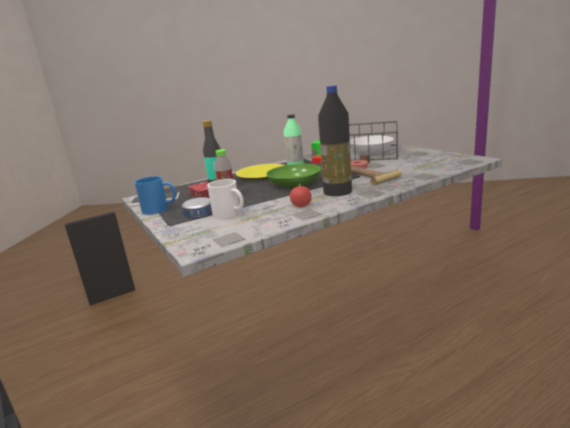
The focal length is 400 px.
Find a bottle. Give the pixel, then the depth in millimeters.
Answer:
(335,145), 1146 millimeters

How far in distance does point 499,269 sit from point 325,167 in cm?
174.6

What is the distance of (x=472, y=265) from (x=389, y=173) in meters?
1.528

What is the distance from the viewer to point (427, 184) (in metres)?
1.225

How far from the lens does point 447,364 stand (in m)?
1.733

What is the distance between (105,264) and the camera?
8.131ft

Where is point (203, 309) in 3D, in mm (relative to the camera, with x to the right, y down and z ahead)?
(-469, 551, 2326)

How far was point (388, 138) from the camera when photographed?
1677 millimetres

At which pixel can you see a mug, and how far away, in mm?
(224, 198), 1097 mm

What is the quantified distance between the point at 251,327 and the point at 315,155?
1.007 metres

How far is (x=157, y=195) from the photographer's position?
47.21 inches

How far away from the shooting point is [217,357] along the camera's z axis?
193.1 centimetres

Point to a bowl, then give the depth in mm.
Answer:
[293,172], 1421 mm

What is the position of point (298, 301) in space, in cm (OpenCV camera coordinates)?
(7.5, 49.8, 231.0)

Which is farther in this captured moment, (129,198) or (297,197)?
(129,198)

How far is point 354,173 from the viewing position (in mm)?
1390

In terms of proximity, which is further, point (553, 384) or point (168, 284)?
point (168, 284)

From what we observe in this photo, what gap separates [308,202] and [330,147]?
0.173 metres

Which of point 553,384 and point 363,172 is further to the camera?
point 553,384

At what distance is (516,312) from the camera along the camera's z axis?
201.4 cm
